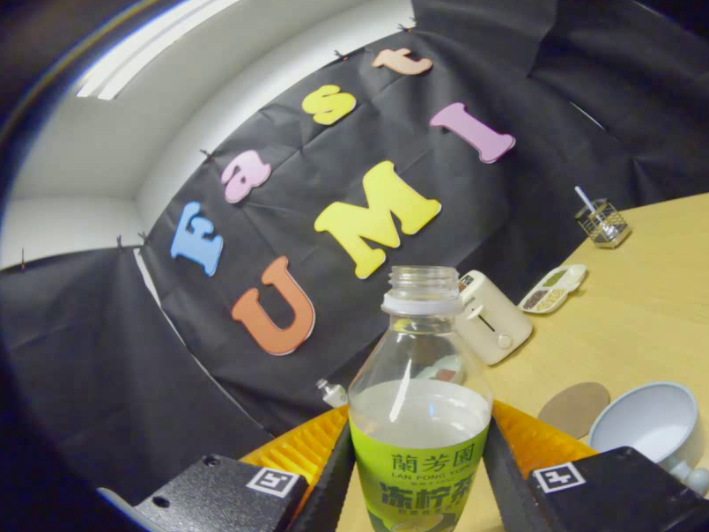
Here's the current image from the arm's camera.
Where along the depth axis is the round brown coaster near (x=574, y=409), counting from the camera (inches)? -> 7.8 inches
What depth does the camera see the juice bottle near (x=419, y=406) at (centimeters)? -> 8.6 centimeters
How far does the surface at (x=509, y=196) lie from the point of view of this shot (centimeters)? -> 73.2 centimeters
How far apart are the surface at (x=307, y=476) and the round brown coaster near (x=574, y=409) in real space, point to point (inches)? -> 11.8 inches
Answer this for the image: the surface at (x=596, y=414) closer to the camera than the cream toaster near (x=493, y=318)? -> yes
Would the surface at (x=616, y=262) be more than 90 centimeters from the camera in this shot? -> no
